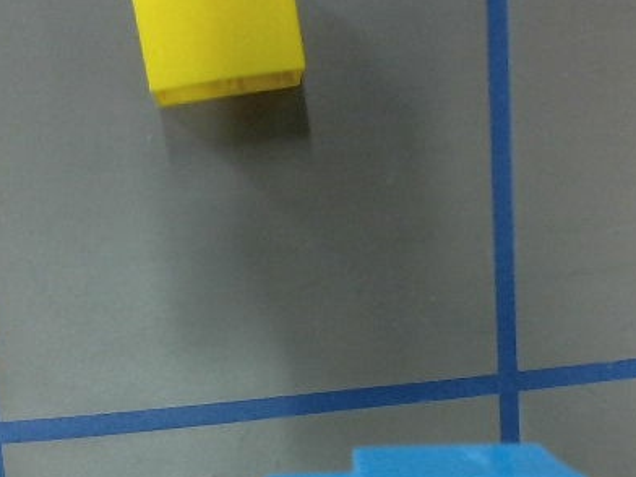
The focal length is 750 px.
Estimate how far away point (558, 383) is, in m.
0.405
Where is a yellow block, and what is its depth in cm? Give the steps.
Pixel: (223, 38)
Edges: (138, 27), (294, 3)
Span in the image = √((294 - 138)² + (27 - 3)²) = 158 px
Actual span ≈ 6.4 cm
Distance = focal length · actual span / span in the image = 750 · 6.4 / 158 = 30.4 cm
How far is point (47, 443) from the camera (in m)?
0.376
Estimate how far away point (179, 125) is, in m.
0.367
